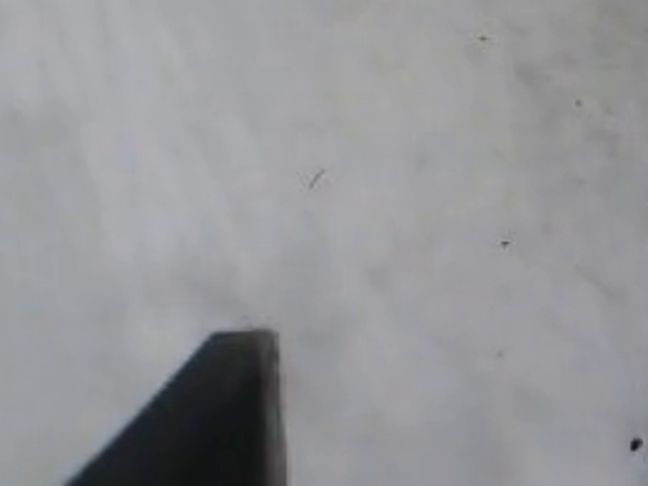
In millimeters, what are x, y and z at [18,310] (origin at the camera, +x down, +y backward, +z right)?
(12, -237, -55)

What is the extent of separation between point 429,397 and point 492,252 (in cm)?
3.7

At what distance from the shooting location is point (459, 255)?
26.7 centimetres

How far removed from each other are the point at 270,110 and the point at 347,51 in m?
0.025

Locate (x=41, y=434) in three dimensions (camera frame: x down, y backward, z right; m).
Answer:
(0.033, -0.230, -0.049)

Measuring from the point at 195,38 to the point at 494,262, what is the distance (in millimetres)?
82

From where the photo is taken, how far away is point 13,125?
250 mm

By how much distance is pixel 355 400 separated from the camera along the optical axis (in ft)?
0.815

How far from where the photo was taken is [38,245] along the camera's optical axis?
0.242 meters

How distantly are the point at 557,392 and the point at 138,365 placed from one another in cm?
8.7

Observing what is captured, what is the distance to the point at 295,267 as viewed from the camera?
0.255m

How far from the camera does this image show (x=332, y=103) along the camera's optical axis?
0.894 ft

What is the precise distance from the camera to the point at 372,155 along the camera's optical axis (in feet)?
0.887

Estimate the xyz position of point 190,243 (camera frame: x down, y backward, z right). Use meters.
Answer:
(0.000, -0.251, -0.026)

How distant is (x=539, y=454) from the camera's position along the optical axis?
0.839 feet

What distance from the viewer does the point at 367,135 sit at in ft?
0.892

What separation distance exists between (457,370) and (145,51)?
0.094 m

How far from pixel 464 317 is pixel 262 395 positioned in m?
0.155
